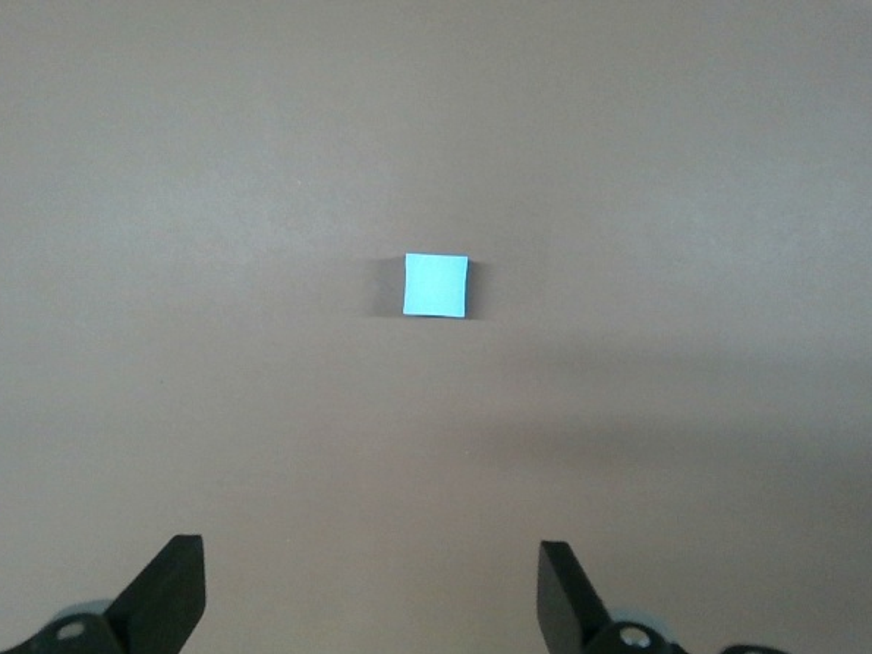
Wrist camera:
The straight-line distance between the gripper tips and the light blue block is 41.9 cm.
